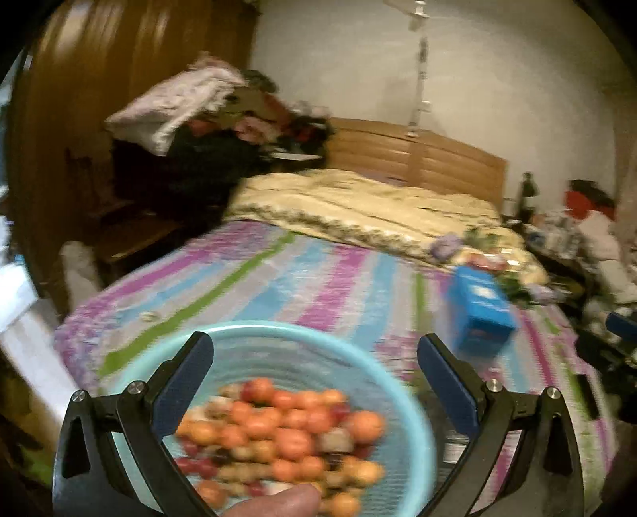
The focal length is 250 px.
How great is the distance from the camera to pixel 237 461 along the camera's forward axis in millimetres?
214

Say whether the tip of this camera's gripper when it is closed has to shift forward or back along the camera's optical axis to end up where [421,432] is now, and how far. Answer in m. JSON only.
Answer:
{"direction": "forward", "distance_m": 0.069}

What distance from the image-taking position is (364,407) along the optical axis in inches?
11.22

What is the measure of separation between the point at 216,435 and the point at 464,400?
0.949ft

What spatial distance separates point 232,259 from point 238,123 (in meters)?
0.912

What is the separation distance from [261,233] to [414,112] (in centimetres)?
151.9

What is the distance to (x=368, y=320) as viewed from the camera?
0.524 metres

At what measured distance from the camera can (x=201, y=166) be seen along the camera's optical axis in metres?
1.038

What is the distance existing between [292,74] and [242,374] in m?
2.221

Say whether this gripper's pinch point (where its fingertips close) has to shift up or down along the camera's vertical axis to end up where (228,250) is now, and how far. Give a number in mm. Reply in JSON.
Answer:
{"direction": "up", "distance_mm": 79}

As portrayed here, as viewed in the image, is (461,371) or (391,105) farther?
(391,105)

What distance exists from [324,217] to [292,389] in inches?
26.60

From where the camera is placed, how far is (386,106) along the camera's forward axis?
5.020ft

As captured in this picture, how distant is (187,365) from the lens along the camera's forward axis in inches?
3.39

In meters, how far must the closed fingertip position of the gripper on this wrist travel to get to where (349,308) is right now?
0.435

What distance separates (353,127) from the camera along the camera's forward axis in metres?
1.663

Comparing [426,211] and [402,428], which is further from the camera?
[426,211]

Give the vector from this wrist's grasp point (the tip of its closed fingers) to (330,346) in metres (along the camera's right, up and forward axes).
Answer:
(0.018, -0.078, 0.197)

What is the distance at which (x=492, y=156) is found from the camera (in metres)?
1.362

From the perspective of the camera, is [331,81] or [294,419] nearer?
[294,419]

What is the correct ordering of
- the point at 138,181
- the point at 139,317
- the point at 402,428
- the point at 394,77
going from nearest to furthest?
the point at 402,428 < the point at 139,317 < the point at 138,181 < the point at 394,77

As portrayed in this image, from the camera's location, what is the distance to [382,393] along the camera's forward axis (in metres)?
0.268

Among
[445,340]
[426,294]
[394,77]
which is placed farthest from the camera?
[394,77]

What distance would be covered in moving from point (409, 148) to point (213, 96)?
4.464ft

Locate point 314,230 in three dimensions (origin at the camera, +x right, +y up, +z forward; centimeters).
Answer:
(-1.1, 13.0, 90.4)

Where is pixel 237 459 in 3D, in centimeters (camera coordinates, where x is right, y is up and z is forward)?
(-9.7, -23.7, 21.6)

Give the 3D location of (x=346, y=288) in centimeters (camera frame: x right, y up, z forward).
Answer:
(7.3, -5.9, 62.7)
